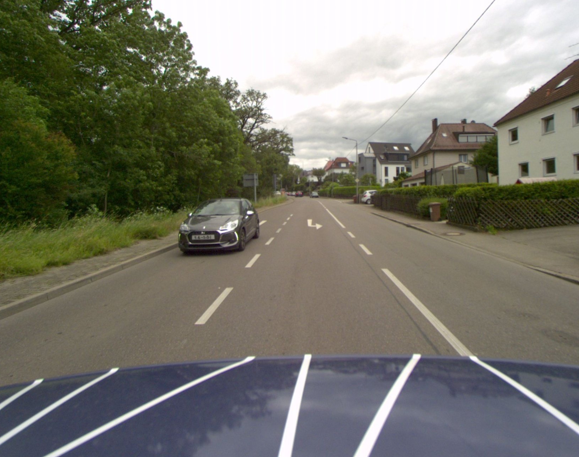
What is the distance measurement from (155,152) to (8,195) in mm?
11931

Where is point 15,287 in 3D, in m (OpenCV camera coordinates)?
(-4.94, 1.02, 6.30)

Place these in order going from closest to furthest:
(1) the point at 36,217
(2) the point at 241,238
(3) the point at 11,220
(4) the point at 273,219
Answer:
(2) the point at 241,238 < (3) the point at 11,220 < (1) the point at 36,217 < (4) the point at 273,219

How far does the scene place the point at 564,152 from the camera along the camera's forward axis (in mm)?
18864

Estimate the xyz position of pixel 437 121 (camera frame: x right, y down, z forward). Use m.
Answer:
(21.22, -15.27, 43.41)

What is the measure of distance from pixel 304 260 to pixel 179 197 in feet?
62.6

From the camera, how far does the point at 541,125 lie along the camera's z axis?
20611mm

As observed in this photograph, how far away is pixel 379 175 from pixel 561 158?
186ft

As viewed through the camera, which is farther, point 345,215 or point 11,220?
point 345,215

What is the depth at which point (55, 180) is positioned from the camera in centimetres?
1255

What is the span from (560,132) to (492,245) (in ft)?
52.8

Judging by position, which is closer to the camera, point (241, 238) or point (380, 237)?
point (241, 238)

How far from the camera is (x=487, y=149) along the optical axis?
30103 millimetres

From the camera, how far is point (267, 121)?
55959mm

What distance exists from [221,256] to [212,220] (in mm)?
1026

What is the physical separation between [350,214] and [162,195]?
43.5 feet

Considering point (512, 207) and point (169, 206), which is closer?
point (512, 207)

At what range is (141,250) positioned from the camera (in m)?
9.88

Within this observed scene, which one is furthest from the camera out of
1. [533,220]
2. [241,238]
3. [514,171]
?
[514,171]

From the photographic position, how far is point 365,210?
85.2ft

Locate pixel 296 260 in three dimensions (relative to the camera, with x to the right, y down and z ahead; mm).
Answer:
(190, 764, 8073)

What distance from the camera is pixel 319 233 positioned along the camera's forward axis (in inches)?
503

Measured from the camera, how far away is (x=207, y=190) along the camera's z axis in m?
29.3
